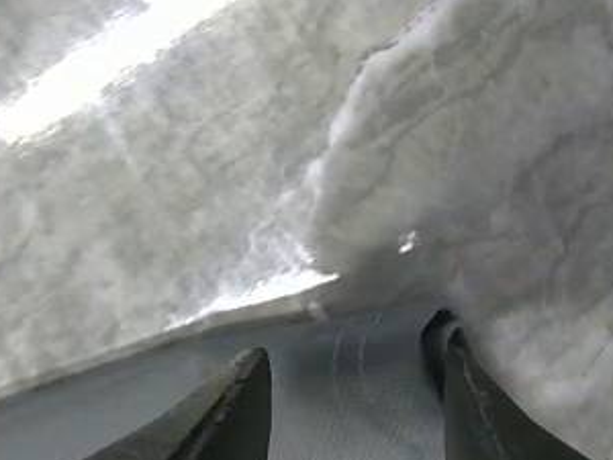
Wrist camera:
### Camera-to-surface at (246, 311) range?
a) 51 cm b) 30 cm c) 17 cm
c) 17 cm

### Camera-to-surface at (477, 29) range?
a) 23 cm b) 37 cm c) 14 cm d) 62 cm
c) 14 cm

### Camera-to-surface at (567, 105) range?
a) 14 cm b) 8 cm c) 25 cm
a) 14 cm

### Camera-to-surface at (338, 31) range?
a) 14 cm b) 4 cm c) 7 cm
a) 14 cm

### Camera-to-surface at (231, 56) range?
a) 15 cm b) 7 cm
a) 15 cm

